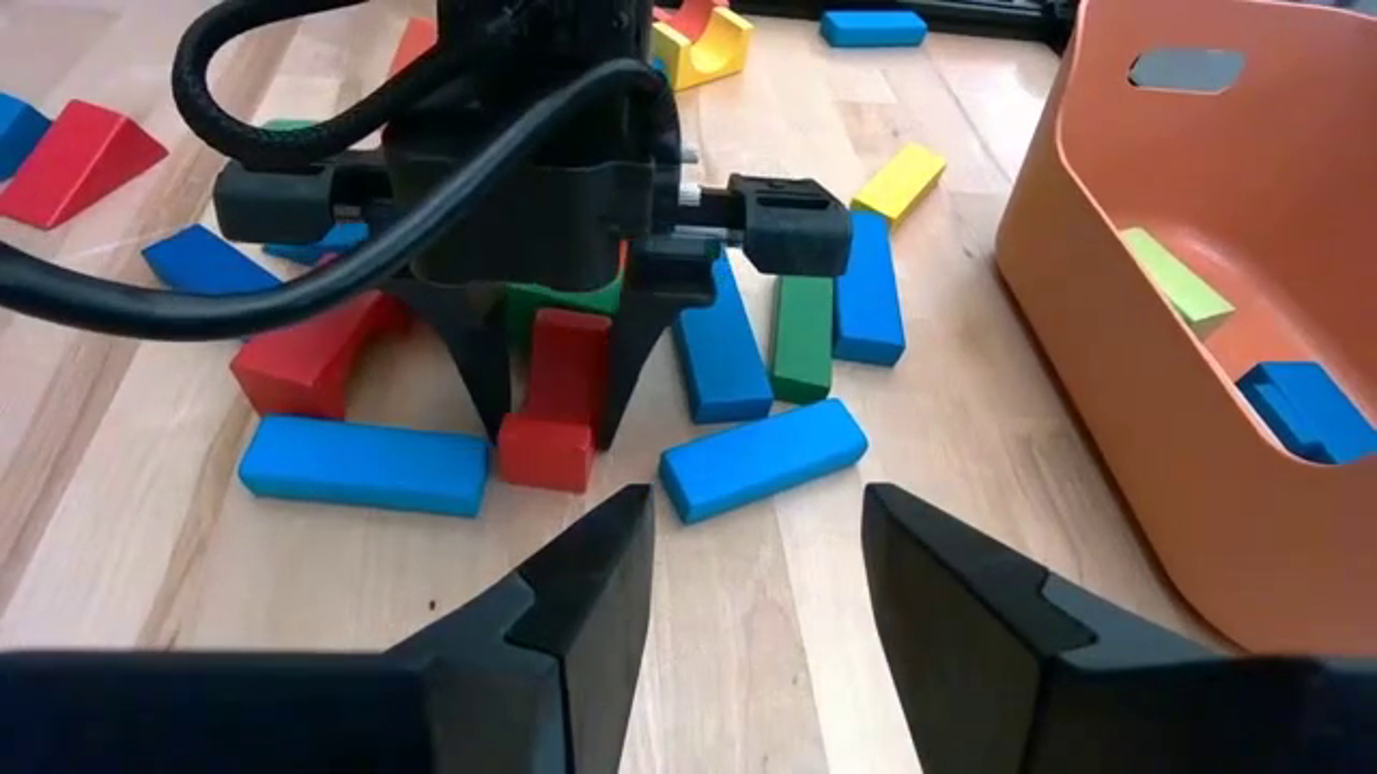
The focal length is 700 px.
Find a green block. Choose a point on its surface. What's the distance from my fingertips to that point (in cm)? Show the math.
Where the fingertips would meet: at (761, 509), depth ≈ 10.9 cm
Green block: at (801, 351), depth ≈ 27.9 cm
Ahead = object depth - fingertip depth = 27.9 - 10.9 = 17.0 cm
Right of the fingertips ≈ 3.3 cm
Down from the fingertips ≈ -3.4 cm
Straight-line distance = √(ahead² + right² + down²) = √(17.0² + 3.3² + (-3.4)²) = 17.6 cm
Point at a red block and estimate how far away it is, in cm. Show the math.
Pixel: (97, 149)
Edge pixels: (43, 226), (126, 117)
Size in pixels = √((126 - 43)² + (226 - 117)²) = 137 px
True size ≈ 5.8 cm
Depth = focal length · true size / size in pixels = 700 · 5.8 / 137 = 29.6 cm
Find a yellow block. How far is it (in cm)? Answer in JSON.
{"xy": [911, 173], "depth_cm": 37.4}
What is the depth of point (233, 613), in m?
0.201
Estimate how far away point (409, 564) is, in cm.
21.7
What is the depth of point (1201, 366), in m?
0.220
